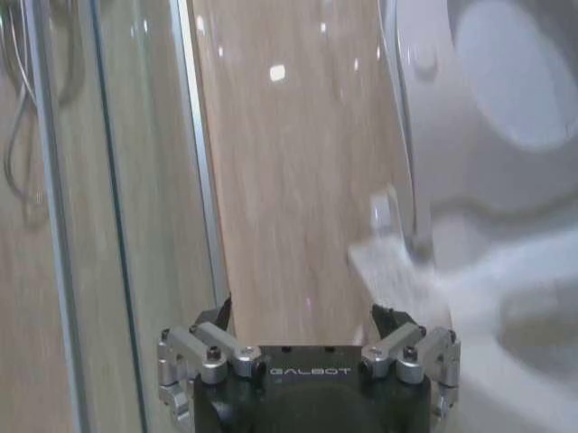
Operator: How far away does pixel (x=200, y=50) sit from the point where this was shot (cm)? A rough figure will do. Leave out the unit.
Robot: 78
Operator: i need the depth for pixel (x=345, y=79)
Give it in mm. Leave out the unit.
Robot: 755
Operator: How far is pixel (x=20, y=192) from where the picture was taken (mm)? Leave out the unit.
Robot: 834
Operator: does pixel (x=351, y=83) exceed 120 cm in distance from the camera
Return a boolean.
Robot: False
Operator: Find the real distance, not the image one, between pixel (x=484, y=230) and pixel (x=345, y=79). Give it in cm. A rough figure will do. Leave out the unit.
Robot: 45
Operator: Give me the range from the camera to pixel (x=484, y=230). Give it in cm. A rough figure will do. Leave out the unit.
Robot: 44
